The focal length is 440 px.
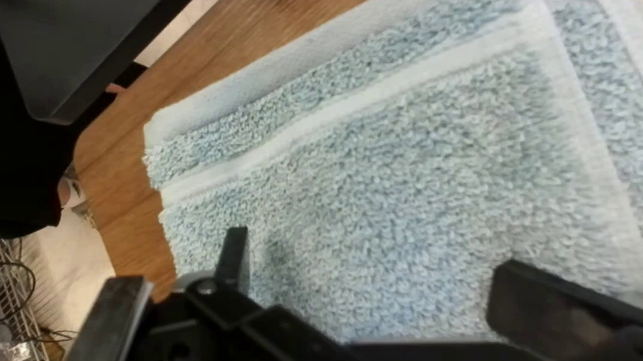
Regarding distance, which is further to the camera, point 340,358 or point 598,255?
point 598,255

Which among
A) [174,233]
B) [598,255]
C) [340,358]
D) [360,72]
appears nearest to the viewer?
[340,358]

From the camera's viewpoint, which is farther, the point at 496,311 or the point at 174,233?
the point at 174,233

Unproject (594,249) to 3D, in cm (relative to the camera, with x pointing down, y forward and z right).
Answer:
(2.1, 13.7, 8.3)

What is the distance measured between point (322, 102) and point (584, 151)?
0.093 m

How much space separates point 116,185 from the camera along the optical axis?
0.230m

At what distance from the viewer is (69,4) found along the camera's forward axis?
0.248 meters

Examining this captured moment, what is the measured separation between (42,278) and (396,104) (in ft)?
4.365

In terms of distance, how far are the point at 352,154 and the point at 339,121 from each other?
0.047ft

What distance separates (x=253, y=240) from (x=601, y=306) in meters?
0.127

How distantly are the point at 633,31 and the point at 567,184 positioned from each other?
49 mm

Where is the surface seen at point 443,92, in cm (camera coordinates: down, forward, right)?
(-3.1, 15.9, 4.3)

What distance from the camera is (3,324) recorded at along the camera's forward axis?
3.681ft

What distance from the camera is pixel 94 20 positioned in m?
0.239

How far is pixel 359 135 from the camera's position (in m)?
0.171

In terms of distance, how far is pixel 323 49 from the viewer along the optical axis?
0.183m

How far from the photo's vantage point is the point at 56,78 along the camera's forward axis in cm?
24.9

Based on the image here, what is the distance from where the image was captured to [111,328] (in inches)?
3.59

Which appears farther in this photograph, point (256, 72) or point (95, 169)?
point (95, 169)

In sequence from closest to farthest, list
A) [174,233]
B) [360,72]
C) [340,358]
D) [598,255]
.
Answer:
[340,358], [598,255], [360,72], [174,233]

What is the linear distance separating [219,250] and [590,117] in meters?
0.151

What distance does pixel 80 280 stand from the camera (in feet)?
3.664

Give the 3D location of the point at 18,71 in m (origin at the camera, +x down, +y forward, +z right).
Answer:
(-0.067, 0.262, -0.185)
